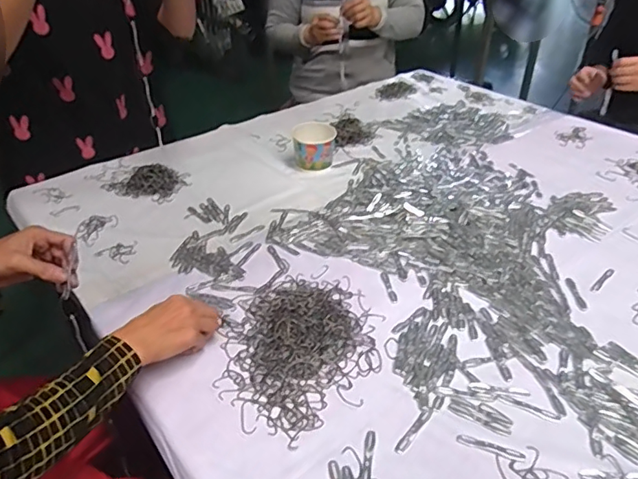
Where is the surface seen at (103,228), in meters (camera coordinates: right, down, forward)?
(-0.383, -0.019, 0.905)

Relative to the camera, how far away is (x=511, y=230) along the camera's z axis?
861 millimetres

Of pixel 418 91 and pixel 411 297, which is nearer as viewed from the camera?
pixel 411 297

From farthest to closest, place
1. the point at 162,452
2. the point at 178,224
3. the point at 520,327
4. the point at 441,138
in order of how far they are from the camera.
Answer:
1. the point at 441,138
2. the point at 178,224
3. the point at 520,327
4. the point at 162,452

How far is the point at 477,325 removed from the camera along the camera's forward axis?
0.695 metres

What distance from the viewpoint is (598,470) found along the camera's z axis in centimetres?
52.2

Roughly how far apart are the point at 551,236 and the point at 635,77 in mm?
567

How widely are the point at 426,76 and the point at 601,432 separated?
1.248m

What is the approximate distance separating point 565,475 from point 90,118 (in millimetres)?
1026

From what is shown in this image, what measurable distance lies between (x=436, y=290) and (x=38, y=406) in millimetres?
523

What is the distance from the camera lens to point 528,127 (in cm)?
123.6

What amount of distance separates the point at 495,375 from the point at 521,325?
103 millimetres

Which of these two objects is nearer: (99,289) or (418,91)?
(99,289)

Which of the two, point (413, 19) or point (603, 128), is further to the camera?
point (413, 19)

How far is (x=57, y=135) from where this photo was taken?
3.395 ft

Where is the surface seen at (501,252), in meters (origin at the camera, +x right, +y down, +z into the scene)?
(0.288, 0.021, 0.804)

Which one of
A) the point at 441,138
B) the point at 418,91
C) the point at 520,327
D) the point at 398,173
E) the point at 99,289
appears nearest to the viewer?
the point at 520,327

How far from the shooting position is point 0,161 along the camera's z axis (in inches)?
39.68

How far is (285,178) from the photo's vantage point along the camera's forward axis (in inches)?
41.29

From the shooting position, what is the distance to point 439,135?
1198mm

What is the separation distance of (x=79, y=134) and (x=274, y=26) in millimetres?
814

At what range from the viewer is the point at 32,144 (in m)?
1.022

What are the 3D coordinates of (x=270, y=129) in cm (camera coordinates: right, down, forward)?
(-12.0, -26.9, 125.1)
